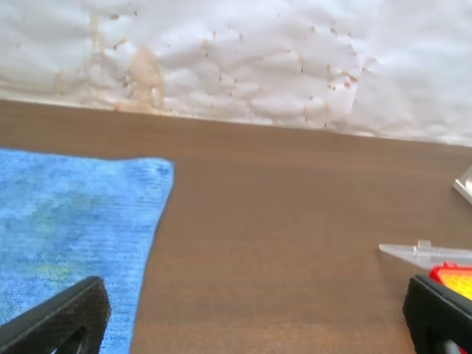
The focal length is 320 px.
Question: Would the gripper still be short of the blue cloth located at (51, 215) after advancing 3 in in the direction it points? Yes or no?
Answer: yes

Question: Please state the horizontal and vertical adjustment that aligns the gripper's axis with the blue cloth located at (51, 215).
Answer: 8.7 in to the left; 4.4 in down

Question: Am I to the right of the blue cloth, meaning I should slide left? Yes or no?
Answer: yes

